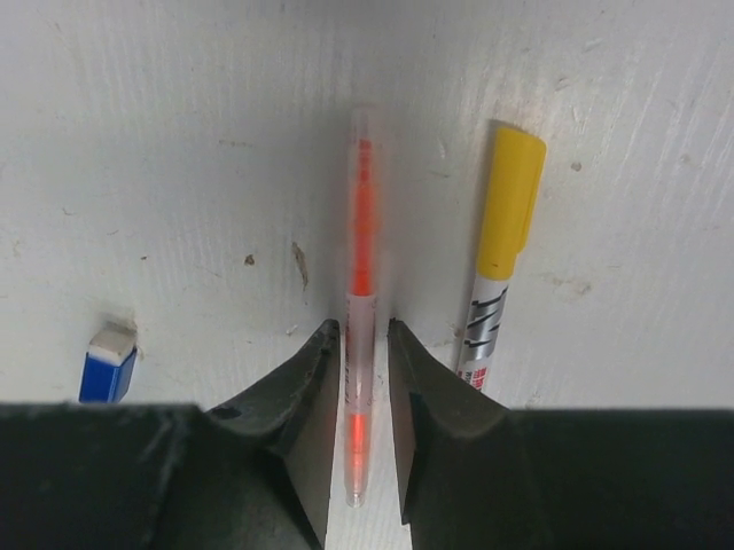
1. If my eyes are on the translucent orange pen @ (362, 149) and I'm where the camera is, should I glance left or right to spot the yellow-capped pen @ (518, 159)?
right
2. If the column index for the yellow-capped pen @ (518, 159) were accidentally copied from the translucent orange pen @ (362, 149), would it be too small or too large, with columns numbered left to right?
too small
